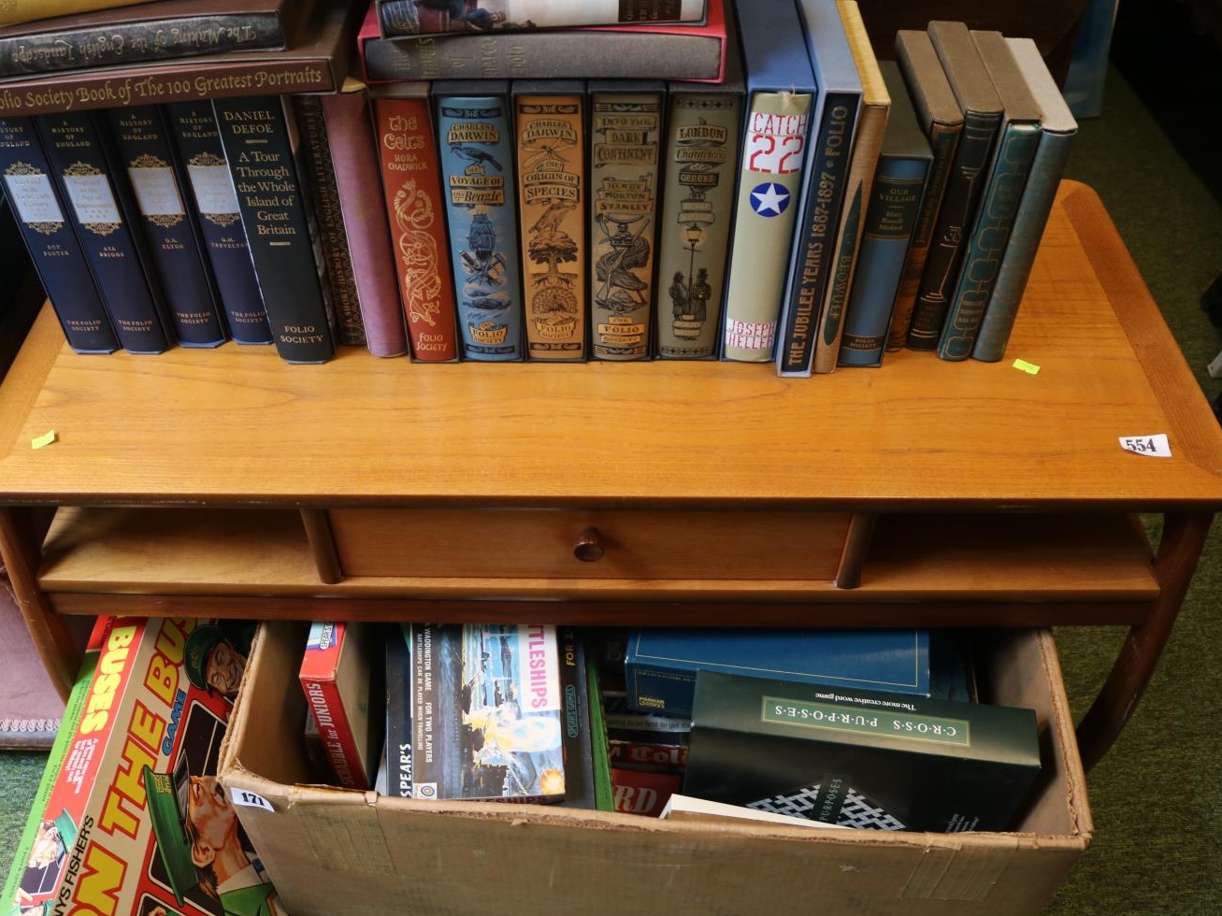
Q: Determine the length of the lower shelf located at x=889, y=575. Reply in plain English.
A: Roughly 94 centimetres at its longest.
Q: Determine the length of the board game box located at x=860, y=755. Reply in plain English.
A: Roughly 29 centimetres at its longest.
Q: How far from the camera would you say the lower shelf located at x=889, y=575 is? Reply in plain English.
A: 122 centimetres, roughly.
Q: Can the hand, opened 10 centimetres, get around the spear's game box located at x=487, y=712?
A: no
